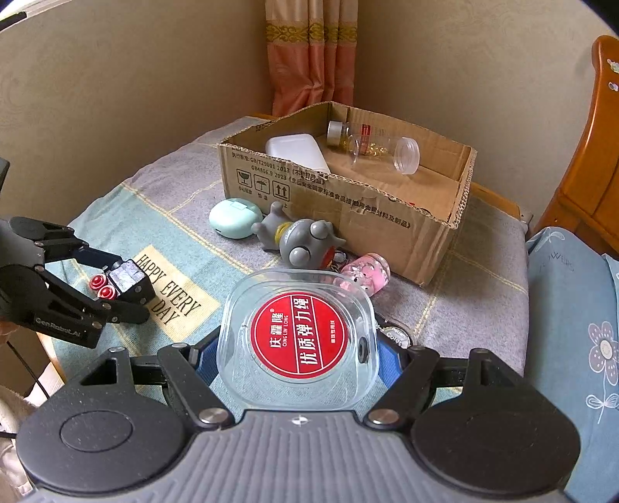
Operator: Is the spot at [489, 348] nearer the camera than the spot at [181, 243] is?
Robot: Yes
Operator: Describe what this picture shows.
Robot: A black gripper holds a clear plastic container with a round red label above a cloth-covered surface, where an open cardboard box, a grey toy figure, a pale teal oval case and other small items sit, while another black gripper at the left holds a small dark object with red round parts.
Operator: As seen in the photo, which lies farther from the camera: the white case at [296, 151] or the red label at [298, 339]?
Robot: white case
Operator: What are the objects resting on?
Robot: They are on a surface covered with a blue and grey patterned cloth.
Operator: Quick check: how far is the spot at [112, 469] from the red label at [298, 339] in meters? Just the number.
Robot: 0.087
